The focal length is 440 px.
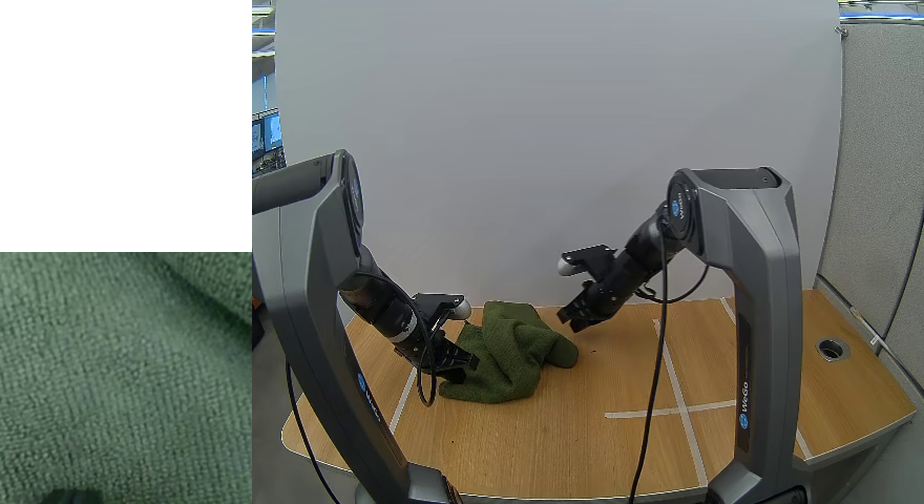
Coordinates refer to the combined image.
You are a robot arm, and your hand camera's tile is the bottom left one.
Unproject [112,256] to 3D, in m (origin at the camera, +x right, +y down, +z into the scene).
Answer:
(-0.004, -0.035, 0.129)

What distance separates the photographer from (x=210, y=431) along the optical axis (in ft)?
0.41

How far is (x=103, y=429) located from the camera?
123 mm

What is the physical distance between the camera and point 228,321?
0.422 feet

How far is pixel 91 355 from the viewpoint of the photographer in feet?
0.41

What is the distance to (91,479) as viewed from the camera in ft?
0.40

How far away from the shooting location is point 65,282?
12.6cm

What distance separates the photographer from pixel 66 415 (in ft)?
0.40

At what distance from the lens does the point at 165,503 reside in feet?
0.41

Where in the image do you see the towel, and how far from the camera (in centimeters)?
(204,359), 12.6 centimeters

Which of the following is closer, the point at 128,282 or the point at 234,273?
the point at 234,273

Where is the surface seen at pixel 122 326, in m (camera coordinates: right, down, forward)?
(-0.001, -0.014, 0.126)

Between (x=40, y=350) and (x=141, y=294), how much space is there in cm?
3.4

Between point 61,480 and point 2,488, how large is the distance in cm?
1.6

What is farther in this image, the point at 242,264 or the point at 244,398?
the point at 244,398

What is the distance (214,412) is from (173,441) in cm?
1.4
